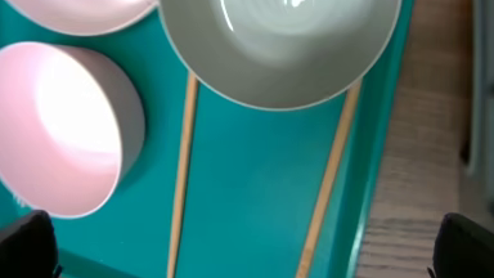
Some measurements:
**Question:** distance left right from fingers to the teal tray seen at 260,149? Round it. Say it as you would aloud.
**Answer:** Right by one centimetre.

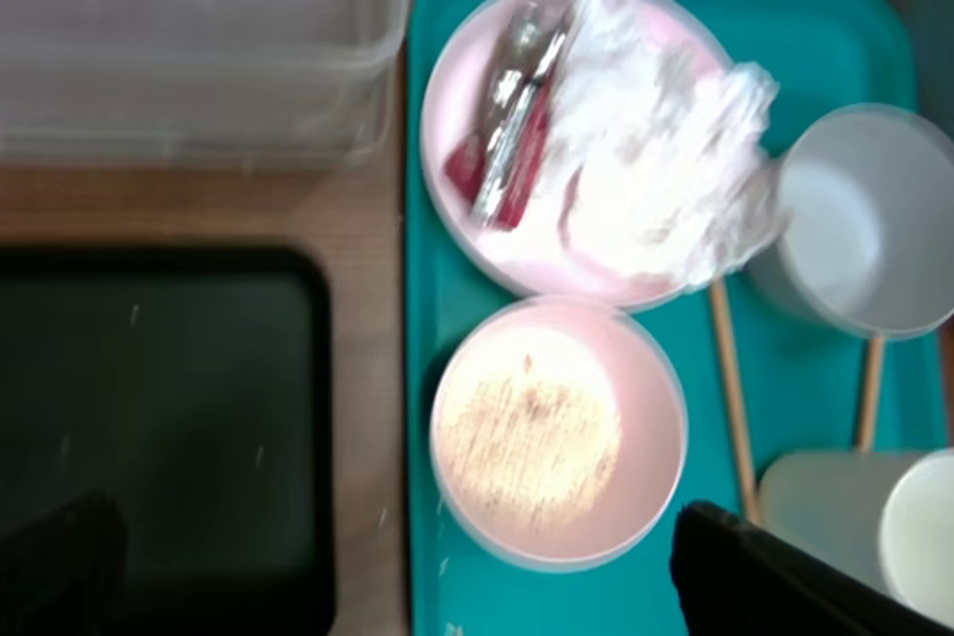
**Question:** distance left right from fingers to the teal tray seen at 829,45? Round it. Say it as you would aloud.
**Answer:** Right by twenty-six centimetres.

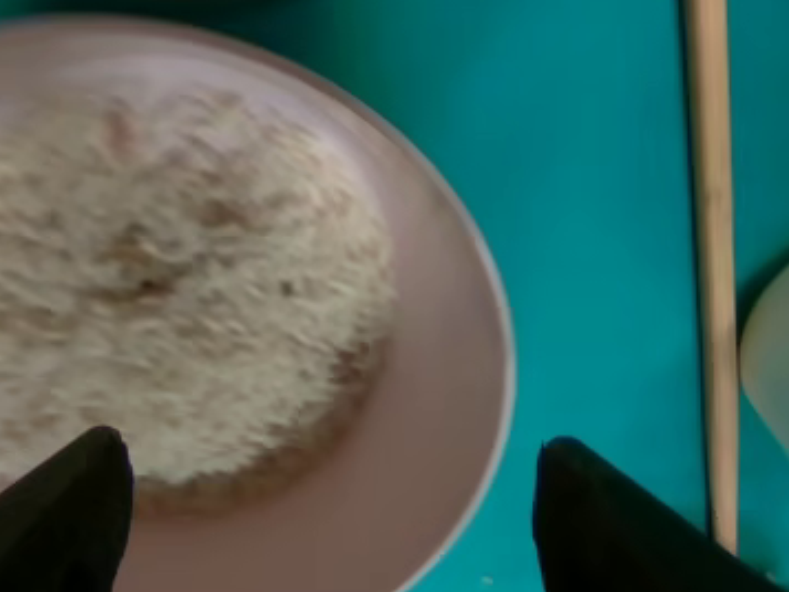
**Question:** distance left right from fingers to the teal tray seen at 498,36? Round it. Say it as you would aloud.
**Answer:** Right by three centimetres.

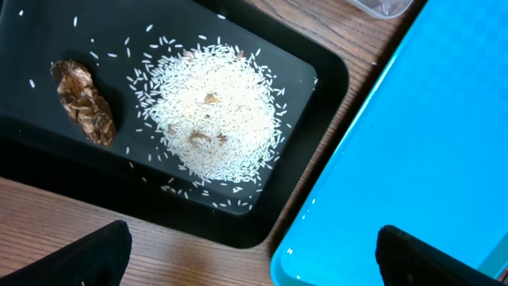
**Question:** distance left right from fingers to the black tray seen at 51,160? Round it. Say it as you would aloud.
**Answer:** Left by seventeen centimetres.

